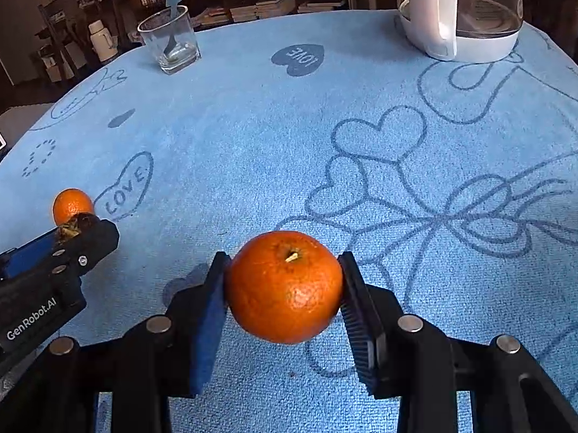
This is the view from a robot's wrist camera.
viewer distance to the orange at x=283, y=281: 93 mm
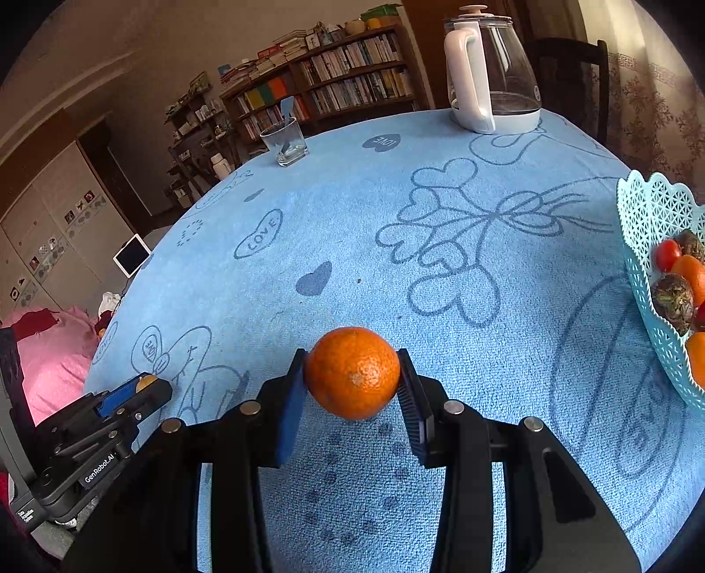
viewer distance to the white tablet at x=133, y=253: 1193 mm
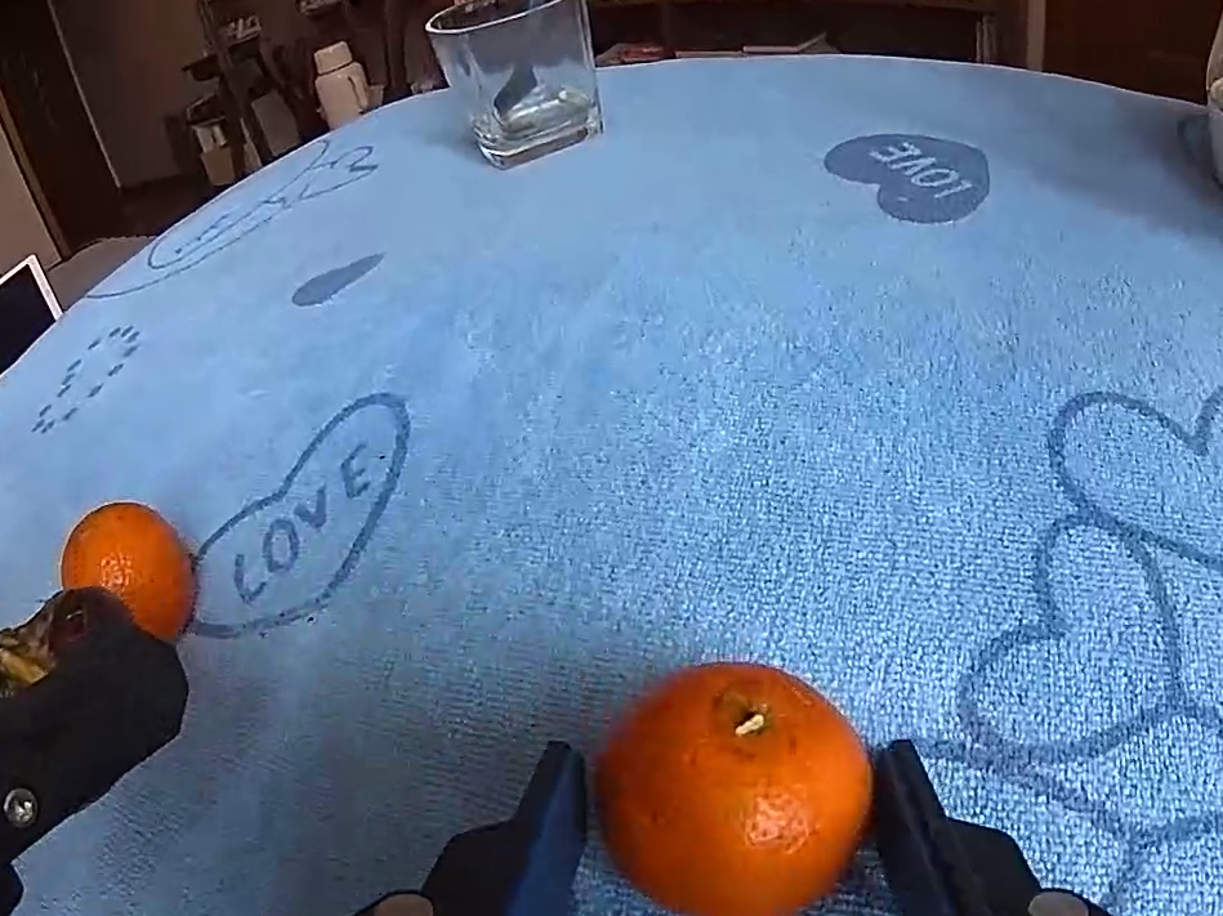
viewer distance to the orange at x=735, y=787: 98 mm
